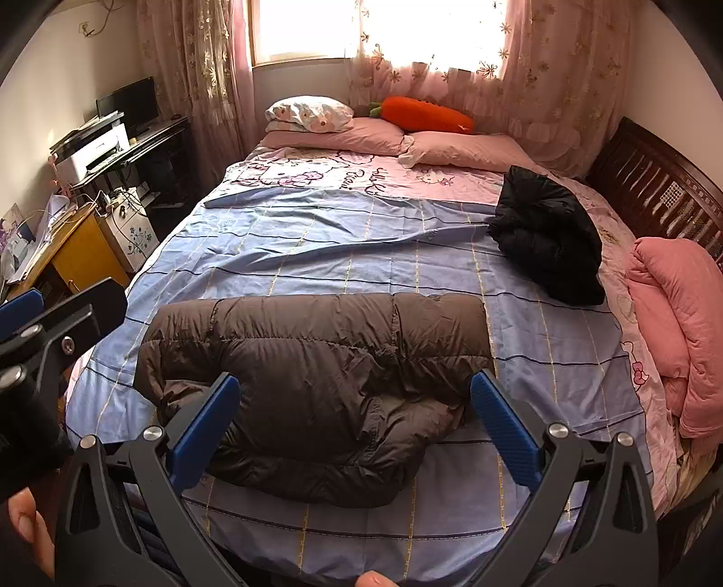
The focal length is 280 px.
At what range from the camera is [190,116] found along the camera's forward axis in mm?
1444

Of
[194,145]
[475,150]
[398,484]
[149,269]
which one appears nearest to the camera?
[398,484]

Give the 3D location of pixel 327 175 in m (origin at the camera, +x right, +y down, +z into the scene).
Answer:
(-0.129, -0.482, 1.077)

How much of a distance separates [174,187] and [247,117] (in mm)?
774

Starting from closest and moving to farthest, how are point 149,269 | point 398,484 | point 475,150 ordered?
1. point 398,484
2. point 149,269
3. point 475,150

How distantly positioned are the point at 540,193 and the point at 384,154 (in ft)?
2.79

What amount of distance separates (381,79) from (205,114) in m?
1.20

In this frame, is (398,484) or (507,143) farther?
(507,143)

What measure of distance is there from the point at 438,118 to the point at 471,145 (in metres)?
0.31

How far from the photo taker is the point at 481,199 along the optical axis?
3.192 feet

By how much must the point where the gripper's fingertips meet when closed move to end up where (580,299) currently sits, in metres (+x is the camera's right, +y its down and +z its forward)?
(0.621, -0.016, 0.470)

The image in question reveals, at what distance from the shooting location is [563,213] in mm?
557

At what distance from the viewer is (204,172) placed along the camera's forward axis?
70.24 inches

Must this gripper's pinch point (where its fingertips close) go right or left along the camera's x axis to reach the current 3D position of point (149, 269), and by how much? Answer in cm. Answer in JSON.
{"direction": "left", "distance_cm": 66.0}

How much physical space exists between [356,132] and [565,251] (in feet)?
3.73

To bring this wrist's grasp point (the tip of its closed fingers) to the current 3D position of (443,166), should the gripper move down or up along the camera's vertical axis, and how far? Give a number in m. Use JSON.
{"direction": "up", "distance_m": 0.634}

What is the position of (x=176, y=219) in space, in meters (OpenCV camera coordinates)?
(-1.455, -0.581, 1.836)

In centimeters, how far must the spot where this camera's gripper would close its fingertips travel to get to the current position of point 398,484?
34.4

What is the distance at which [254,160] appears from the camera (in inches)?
48.48

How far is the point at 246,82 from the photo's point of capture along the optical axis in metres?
1.35

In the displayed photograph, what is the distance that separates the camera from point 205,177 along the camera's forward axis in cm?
182.0

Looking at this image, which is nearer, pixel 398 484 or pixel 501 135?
pixel 398 484

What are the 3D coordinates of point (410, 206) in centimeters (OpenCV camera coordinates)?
(17.7, -29.1, 90.2)

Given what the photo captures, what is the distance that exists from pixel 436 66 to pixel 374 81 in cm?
39.1

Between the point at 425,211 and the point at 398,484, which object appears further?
the point at 425,211

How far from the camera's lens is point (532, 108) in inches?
46.94

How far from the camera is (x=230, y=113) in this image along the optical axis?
1442 mm
